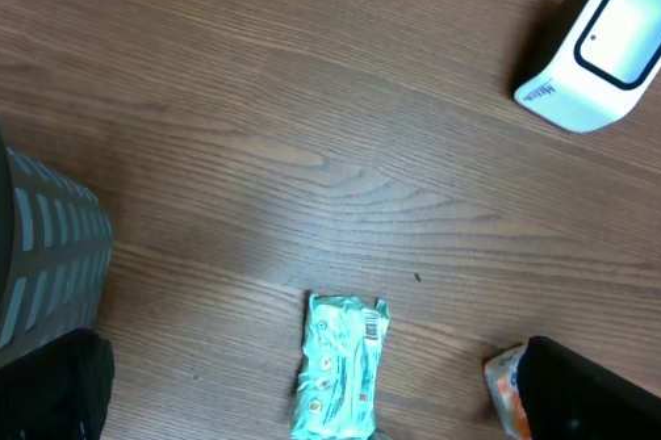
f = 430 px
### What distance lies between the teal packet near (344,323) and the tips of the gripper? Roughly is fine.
about 29 centimetres

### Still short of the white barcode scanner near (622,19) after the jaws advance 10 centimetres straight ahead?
yes

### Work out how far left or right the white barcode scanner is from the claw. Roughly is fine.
right: 26 centimetres

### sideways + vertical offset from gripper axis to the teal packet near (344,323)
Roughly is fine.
right: 3 centimetres / down: 18 centimetres

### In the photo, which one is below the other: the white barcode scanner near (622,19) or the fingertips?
the fingertips

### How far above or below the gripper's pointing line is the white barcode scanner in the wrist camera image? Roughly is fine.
up: 6 centimetres

